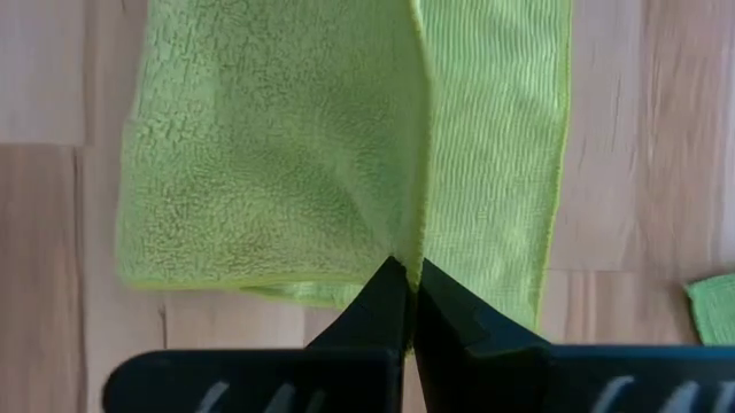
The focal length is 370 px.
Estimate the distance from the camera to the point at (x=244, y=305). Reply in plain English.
I'd estimate 0.149 m.
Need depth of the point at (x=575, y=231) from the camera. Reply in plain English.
That's 0.147 m.
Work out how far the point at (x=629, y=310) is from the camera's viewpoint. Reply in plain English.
Close to 0.147 m.
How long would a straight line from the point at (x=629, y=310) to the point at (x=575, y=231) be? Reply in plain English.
~0.038 m
